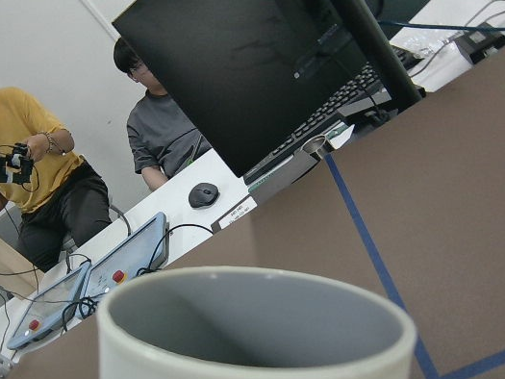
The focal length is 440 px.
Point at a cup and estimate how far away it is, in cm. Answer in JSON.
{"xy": [239, 352], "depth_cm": 15.9}
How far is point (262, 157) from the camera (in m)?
0.758
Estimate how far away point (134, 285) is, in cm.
14.3
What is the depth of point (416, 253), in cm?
43.9
